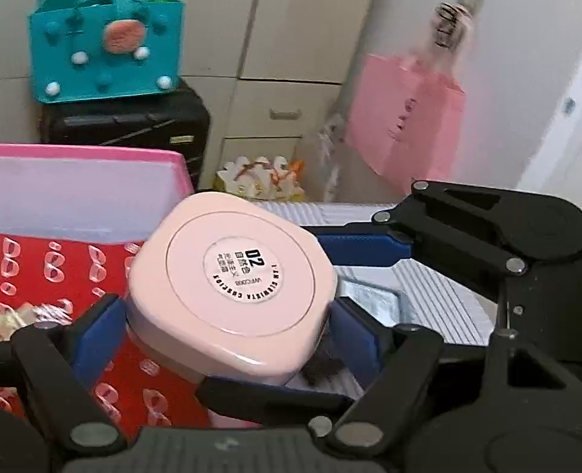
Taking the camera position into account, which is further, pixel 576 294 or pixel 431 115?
pixel 431 115

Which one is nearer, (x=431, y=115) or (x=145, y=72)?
(x=145, y=72)

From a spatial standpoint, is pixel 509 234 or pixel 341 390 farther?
pixel 341 390

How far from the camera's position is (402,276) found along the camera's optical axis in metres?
0.50

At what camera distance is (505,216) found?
172mm

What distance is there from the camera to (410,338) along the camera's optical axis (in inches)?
4.09

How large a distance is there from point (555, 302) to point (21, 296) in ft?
1.10

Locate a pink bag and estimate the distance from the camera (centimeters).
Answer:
[405, 128], 99.2 centimeters

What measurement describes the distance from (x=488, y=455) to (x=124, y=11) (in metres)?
0.84

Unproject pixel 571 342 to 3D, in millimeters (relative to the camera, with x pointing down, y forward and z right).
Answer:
(36, 124, 92)

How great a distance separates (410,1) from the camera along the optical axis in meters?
1.04

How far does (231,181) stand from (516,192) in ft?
3.79

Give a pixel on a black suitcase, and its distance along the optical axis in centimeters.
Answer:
(127, 128), 82.4 centimeters

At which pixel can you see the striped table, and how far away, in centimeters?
[441,309], 47.6 centimeters

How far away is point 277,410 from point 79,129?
79.4 cm

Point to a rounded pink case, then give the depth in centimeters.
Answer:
[233,291], 15.4 centimeters

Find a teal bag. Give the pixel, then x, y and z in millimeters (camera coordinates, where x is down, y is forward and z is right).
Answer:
(106, 49), at (-345, 735, -335)

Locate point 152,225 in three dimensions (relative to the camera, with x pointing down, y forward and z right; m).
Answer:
(-0.009, 0.378, -0.119)

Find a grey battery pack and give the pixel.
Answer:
(369,294)

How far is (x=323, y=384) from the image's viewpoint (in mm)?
362

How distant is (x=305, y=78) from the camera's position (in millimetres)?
1220

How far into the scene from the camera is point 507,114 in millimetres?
815

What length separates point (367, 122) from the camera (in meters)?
1.09
